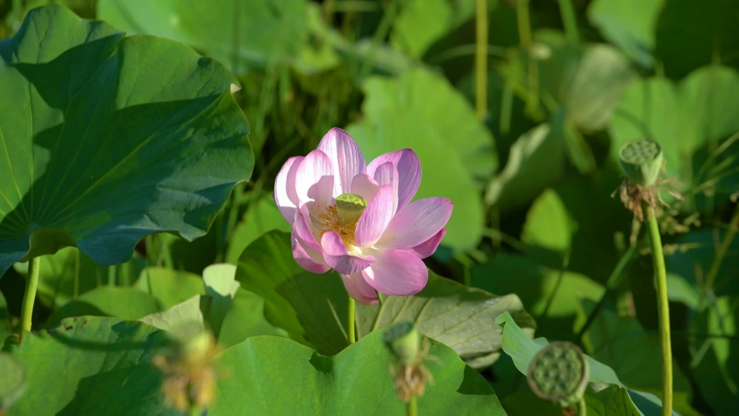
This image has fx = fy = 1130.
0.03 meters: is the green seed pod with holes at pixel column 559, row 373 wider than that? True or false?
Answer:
true
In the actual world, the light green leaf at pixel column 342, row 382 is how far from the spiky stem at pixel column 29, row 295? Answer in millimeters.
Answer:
383 millimeters
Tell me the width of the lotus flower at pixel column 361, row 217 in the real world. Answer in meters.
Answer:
0.209 meters
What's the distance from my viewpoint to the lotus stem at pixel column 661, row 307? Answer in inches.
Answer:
49.4 inches
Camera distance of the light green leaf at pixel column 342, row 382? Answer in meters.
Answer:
1.304 meters
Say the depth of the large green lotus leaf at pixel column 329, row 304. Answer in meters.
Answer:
1.457 meters
